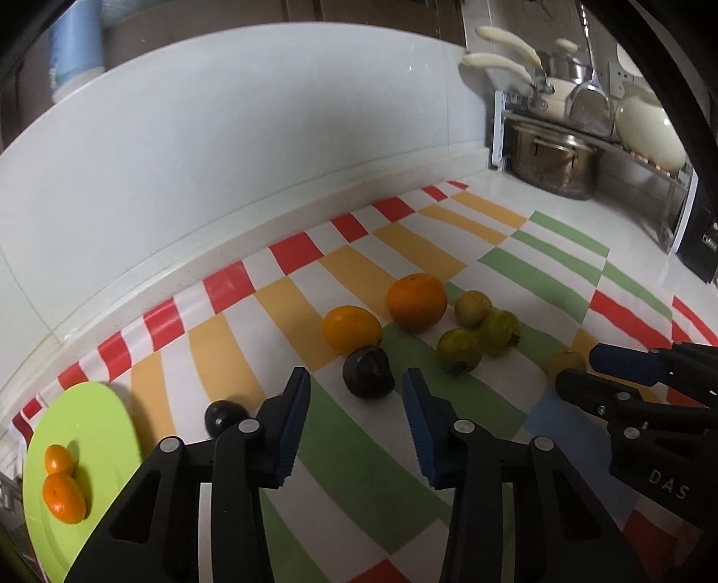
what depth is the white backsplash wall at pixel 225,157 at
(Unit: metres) 0.205 metres.
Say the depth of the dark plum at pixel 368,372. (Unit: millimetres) 142 millimetres.
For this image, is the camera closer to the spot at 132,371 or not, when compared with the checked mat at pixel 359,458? No
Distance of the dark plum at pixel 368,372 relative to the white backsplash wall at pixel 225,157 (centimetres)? I get 22.0 centimetres.
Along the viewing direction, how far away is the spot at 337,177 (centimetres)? Around 29.1 centimetres.
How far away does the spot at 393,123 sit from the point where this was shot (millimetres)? 297 millimetres from the camera.
